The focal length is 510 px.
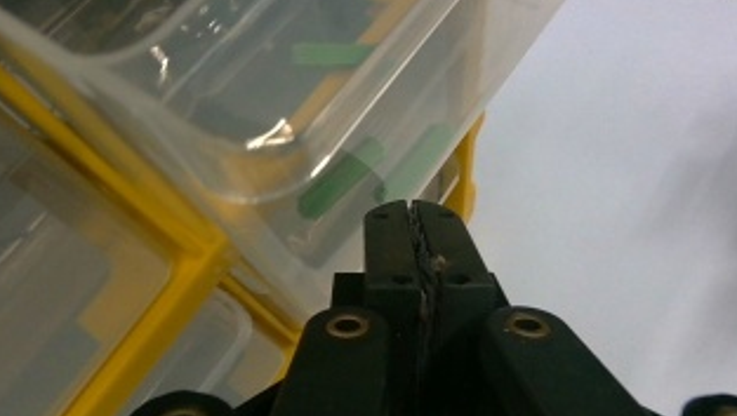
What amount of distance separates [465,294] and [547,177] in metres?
0.30

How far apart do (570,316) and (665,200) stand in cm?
10.5

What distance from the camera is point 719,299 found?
1.016 ft

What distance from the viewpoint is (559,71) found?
15.74 inches

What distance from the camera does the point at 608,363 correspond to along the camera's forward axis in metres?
0.30

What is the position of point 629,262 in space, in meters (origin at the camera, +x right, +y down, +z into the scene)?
(0.166, 0.035, 0.326)

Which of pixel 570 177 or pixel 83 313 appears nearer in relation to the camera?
pixel 83 313

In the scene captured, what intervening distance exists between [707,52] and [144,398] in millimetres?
444

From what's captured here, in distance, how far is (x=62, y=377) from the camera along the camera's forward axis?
0.11 m

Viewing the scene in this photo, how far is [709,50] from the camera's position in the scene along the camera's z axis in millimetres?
393

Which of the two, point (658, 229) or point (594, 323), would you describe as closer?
point (594, 323)

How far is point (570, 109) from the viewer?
1.257ft

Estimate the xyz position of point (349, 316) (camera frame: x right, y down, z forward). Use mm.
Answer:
(-3, 16, 76)

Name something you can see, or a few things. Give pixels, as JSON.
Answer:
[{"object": "clear drawer", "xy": [333, 52]}]

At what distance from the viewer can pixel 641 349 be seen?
30.1cm

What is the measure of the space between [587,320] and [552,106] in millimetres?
163

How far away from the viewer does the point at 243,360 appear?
0.572ft

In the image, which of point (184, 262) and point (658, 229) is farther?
point (658, 229)
